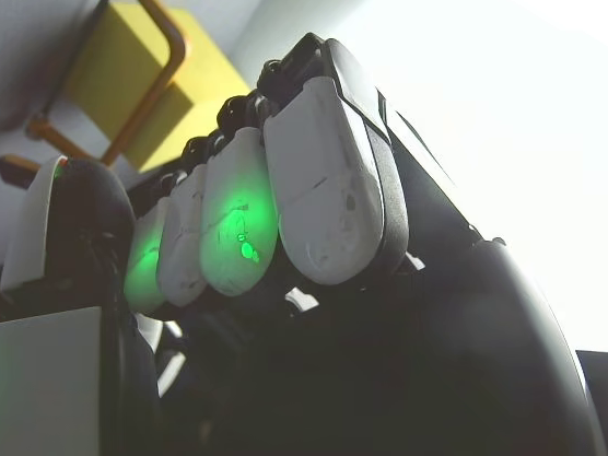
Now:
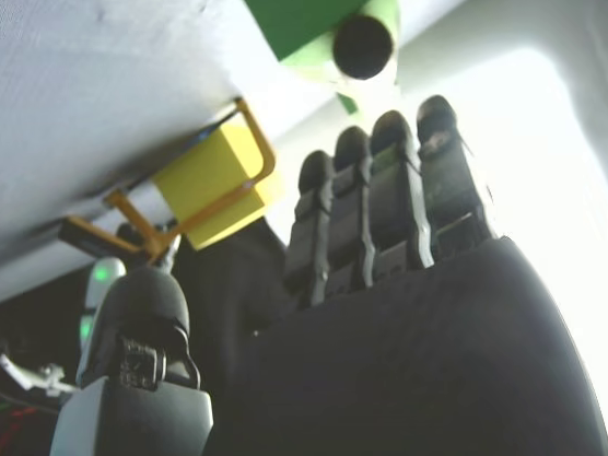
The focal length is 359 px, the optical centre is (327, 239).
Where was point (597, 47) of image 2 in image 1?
out of view
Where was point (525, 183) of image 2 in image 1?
[571, 15]
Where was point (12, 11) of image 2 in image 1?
out of view
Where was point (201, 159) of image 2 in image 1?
[108, 58]
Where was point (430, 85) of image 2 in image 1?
out of view
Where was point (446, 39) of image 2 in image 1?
out of view
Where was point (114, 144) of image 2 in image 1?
out of view
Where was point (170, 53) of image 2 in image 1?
out of view
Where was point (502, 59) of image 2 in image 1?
out of view
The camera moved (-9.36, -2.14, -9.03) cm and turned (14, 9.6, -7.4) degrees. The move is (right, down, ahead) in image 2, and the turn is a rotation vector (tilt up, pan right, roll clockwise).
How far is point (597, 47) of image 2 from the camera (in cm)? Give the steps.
Same point in image 1: out of view, so can't triangulate
Depth by eye ≈ 48.1 cm
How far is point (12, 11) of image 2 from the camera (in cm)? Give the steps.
Same point in image 1: out of view, so can't triangulate
Depth by eye ≈ 14.0 cm
